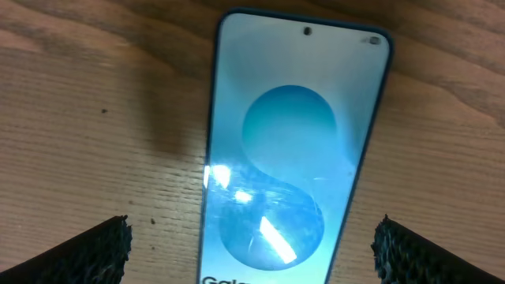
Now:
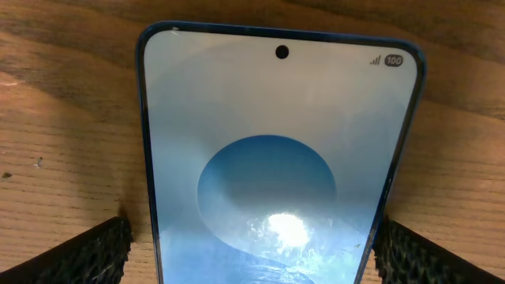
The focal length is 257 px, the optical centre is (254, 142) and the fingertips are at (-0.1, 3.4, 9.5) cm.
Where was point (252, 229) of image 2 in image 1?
[275, 157]
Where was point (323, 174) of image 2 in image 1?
[327, 115]
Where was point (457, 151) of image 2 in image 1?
[418, 110]
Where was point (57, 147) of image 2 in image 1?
[146, 92]
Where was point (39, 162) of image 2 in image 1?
[130, 103]
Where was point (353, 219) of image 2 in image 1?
[346, 152]
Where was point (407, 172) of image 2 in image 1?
[384, 124]
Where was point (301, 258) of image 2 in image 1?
[309, 184]
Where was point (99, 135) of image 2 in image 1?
[178, 85]
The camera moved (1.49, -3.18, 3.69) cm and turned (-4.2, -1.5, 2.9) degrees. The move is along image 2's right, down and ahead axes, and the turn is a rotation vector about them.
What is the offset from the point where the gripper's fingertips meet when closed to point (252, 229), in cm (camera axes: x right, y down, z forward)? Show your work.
Same point in image 1: (275, 157)
Lens distortion: small
Without the rotation = (275, 157) rotated by (4.2, 1.5, -2.9) degrees = (282, 137)
Shift in y = 137 - 229 = -92 px
Pixels from centre = 137 - 142 = -5 px
Depth = (focal length × move down - pixels from centre × move ahead) / shift = (257 × (-3.18) - (-5) × 3.69) / (-92) = (-817.26 - (-18.45)) / (-92) = -798.81 / (-92) = 8.7 cm
Right of the camera = (x - centre x) × depth / focal length = (252 - 254) × 8.7 / 257 = -0.1 cm
Down from the camera = (y - centre y) × depth / focal length = (229 - 142) × 8.7 / 257 = 2.9 cm
From the fingertips = (right, down, depth) - fingertips = (-0.1, 2.9, 8.7) - (-0.1, 3.4, 9.5) = (0.0, -0.5, -0.8) cm
If I closed now, would that point be between the fingertips? yes
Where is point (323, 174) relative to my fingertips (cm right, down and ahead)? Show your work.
Same point in image 1: (327, 115)
Lens distortion: small
Without the rotation = (327, 115) rotated by (4.2, 1.5, -2.9) degrees = (333, 92)
Shift in y = 92 - 174 = -82 px
Pixels from centre = 92 - 142 = -50 px
Depth = (focal length × move down - pixels from centre × move ahead) / shift = (257 × (-3.18) - (-50) × 3.69) / (-82) = (-817.26 - (-184.5)) / (-82) = -632.76 / (-82) = 7.7 cm
Right of the camera = (x - centre x) × depth / focal length = (323 - 254) × 7.7 / 257 = 2.1 cm
Down from the camera = (y - centre y) × depth / focal length = (174 - 142) × 7.7 / 257 = 1.0 cm
From the fingertips = (right, down, depth) - fingertips = (2.1, 1.0, 7.7) - (-0.1, 3.4, 9.5) = (2.2, -2.4, -1.8) cm
If I closed now, would that point be between the fingertips? no
